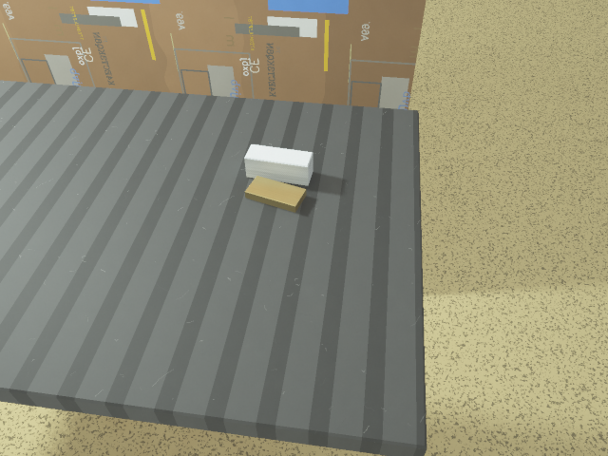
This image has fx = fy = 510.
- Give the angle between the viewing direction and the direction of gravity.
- 44 degrees
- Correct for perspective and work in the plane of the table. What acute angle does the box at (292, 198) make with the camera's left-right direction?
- 23 degrees
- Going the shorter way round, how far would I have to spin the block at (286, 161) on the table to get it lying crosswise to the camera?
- 13 degrees
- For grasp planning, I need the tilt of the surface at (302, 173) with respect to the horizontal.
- 90 degrees
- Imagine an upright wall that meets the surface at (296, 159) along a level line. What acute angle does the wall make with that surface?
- 89 degrees
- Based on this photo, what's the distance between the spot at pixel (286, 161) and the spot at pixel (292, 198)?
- 5 centimeters
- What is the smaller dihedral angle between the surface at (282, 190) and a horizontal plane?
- 0 degrees
